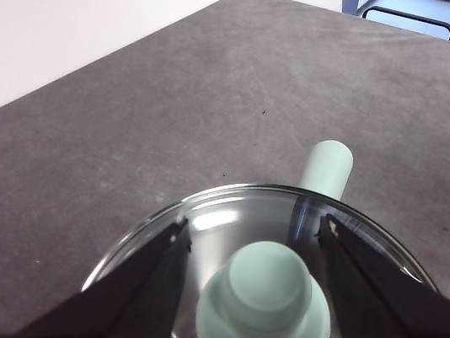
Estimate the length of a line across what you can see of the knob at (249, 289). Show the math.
Real size ≈ 4.5 cm
Opposite edges: (203, 289), (321, 289)
Size in the image = 321 - 203 = 118 px
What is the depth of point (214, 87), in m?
0.545
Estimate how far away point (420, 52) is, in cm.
63.5
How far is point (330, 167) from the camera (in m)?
0.255
